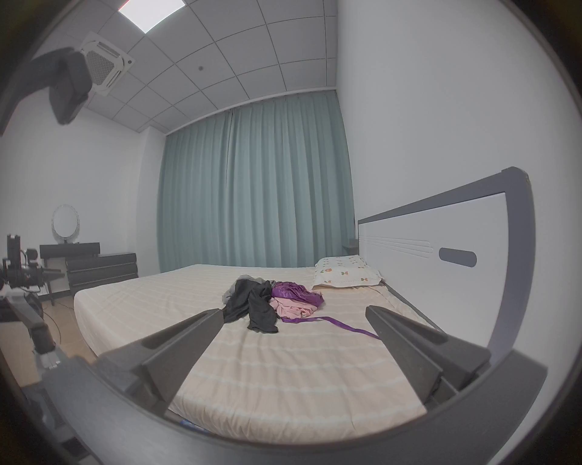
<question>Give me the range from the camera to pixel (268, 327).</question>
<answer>52.8 cm.</answer>
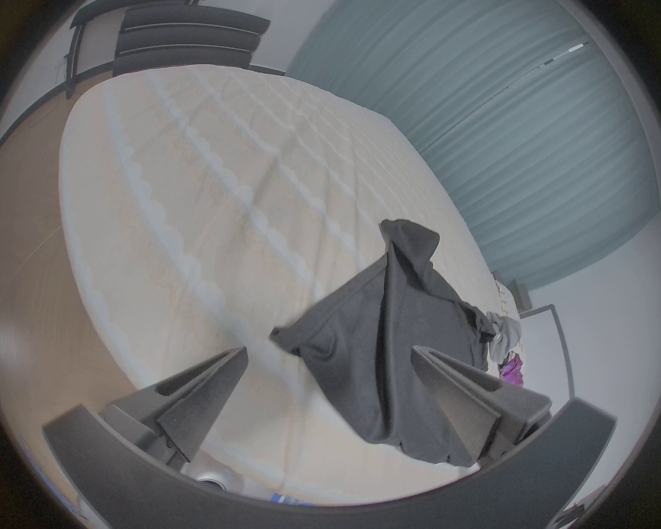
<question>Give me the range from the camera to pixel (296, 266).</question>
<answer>16.3 cm.</answer>
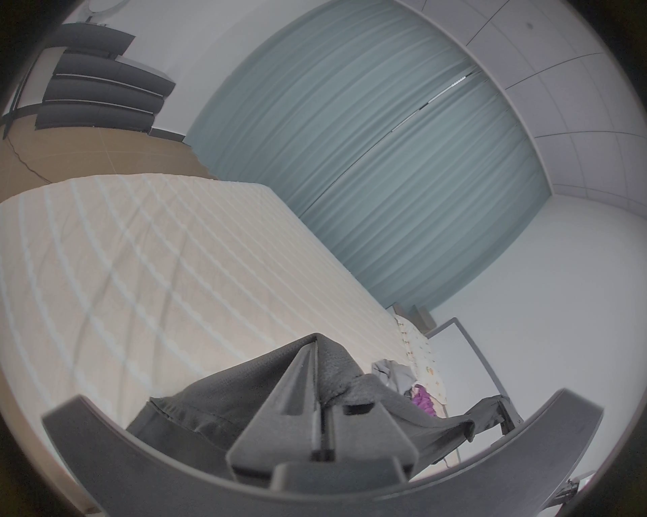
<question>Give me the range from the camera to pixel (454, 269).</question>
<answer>153.1 cm.</answer>
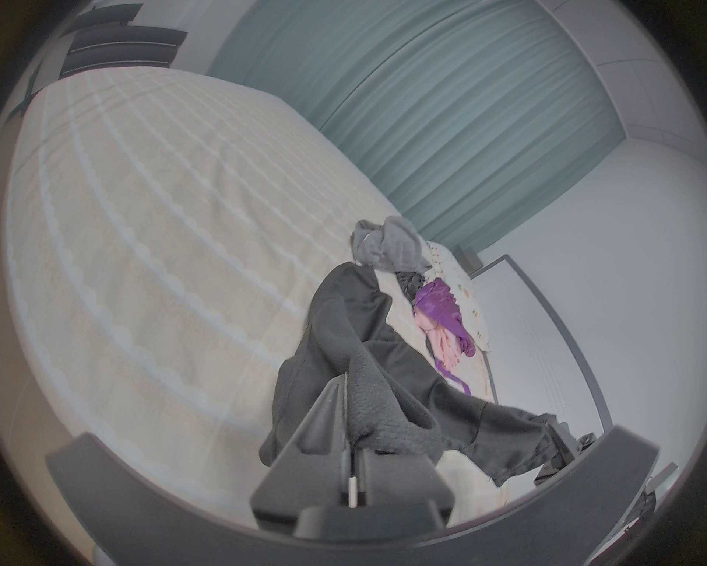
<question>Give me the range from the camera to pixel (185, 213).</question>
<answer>19.5 cm.</answer>
